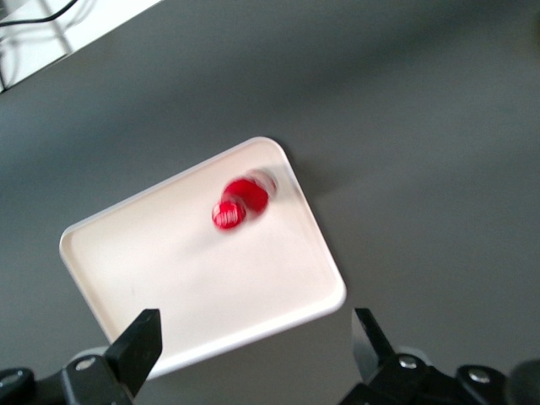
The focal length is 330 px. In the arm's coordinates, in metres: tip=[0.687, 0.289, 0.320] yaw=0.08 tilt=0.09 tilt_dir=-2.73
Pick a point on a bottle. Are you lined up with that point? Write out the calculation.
Bottle: at (246, 196)
Going straight down, the gripper lands at: (287, 204)
Error right in the picture ~ -0.036 m
Error up in the picture ~ 0.031 m
Picture right, in the arm's axes = (cos(yaw), sin(yaw)) = (cos(0.08), sin(0.08)) = (0.997, 0.080)
Picture up, in the arm's axes = (-sin(yaw), cos(yaw)) = (-0.080, 0.997)
Move = error right * picture right + error up * picture up = -0.036 * (0.997, 0.080) + 0.031 * (-0.080, 0.997) = (-0.038, 0.028) m
Goal = tip + move = (0.687, 0.289) + (-0.038, 0.028) = (0.649, 0.317) m
Distance to move = sqrt((-0.038)**2 + 0.028**2) = 0.047 m
Lined up (within 0.02 m)? 0.047 >= 0.02, so no
